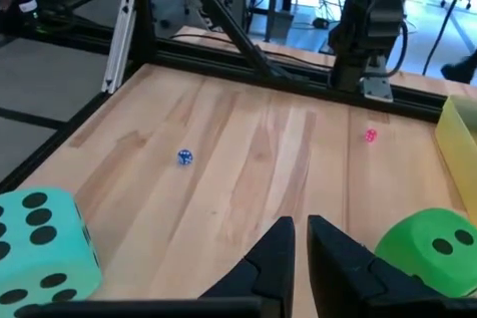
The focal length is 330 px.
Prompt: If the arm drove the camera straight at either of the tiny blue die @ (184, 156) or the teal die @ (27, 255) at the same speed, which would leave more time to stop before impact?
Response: the tiny blue die

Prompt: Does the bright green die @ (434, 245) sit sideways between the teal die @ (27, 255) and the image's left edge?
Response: no

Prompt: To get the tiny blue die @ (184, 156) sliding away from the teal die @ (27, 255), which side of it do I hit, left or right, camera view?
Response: left

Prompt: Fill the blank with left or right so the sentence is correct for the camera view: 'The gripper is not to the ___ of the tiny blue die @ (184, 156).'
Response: left

